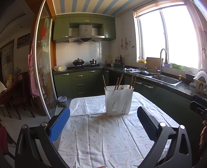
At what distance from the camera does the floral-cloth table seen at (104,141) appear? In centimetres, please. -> I'd estimate 27.2 centimetres.
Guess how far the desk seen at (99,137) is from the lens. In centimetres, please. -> 29.2 centimetres.
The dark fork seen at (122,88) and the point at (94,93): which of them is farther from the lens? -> the point at (94,93)
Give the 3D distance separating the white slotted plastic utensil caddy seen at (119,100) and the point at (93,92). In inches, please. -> Just about 71.9 inches.
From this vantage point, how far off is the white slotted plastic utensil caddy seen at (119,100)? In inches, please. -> Around 15.7 inches.
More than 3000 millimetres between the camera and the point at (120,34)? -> no
